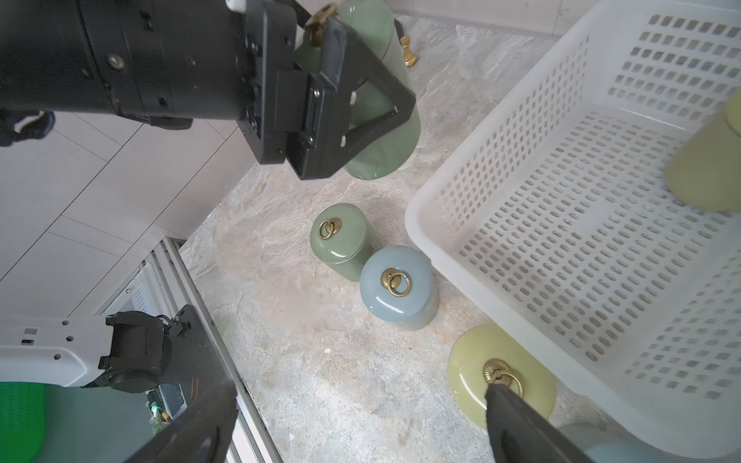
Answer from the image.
In the wrist view, how should the gripper be shifted to sit in line with the green canister seen at <385, 150>?
1) 0.7 inches to the right / 2.3 inches down
2) 0.7 inches to the right / 2.3 inches up
Answer: 2
How far does the yellow-green canister seen at <474, 373> sit to either side of the jaws?
1) 3.8 inches to the left
2) 3.8 inches to the right
Answer: 2
remaining gripper advance to the green canister seen at <385, 150>?
1) 14.5 inches
2) 5.5 inches
3) 23.5 inches
4) 8.9 inches
Answer: 2
